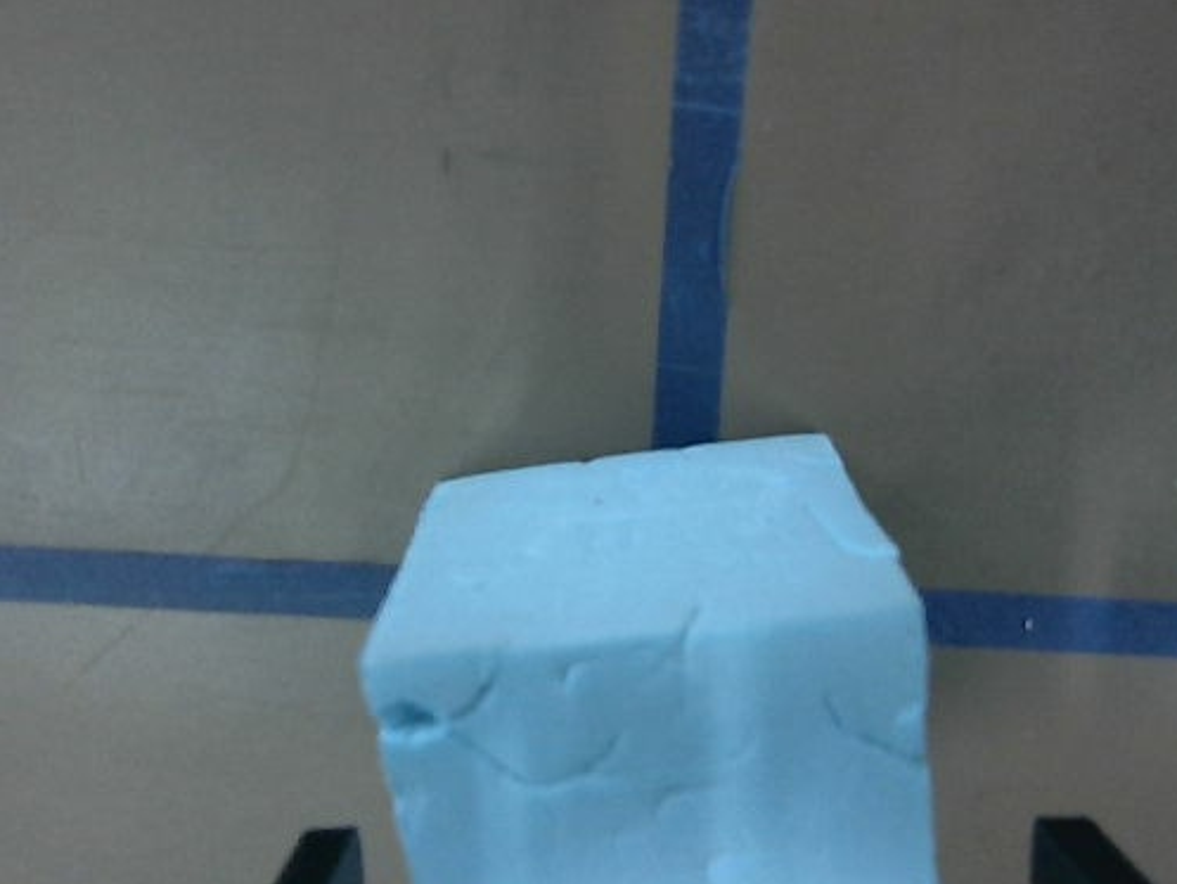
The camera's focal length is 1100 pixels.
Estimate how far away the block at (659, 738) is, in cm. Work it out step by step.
Real size ~ 5.8 cm
Edge pixels: (381, 756), (925, 722)
Apparent size = sqrt((925 - 381)**2 + (756 - 722)**2) = 545 px
Distance from the camera = focal length * real size / apparent size = 1100 * 5.8 / 545 = 11.7 cm
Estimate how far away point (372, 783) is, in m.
0.19
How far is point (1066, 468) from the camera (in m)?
0.17
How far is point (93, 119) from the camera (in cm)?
15.6
